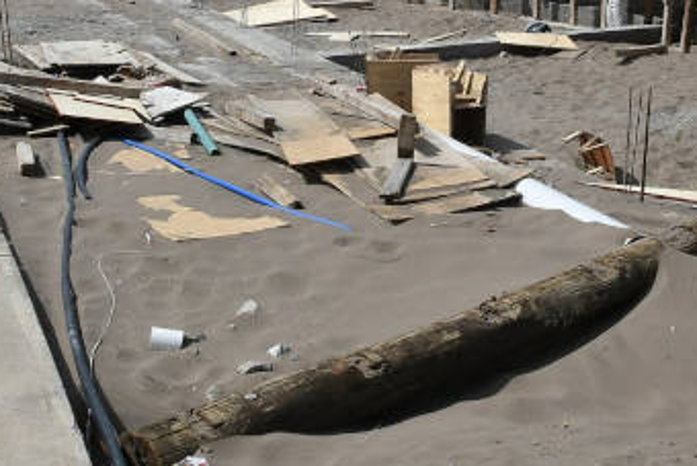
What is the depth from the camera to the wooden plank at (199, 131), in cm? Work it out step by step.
Opposite edges: (184, 109), (214, 155)
Physical span parallel to the image plane ~ 40.2 cm
Span in pixels = sqrt((214 - 184)**2 + (155 - 109)**2) = 55 px
Focal length ~ 1080 px
Distance from the camera = focal length * physical span / span in pixels = 1080 * 40.2 / 55 = 789.4 cm
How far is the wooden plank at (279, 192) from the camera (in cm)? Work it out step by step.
Opposite edges: (258, 179), (303, 208)
Physical span parallel to the image plane ~ 33.5 cm
Span in pixels = sqrt((303 - 258)**2 + (208 - 179)**2) = 54 px
Distance from the camera = focal length * physical span / span in pixels = 1080 * 33.5 / 54 = 670.0 cm
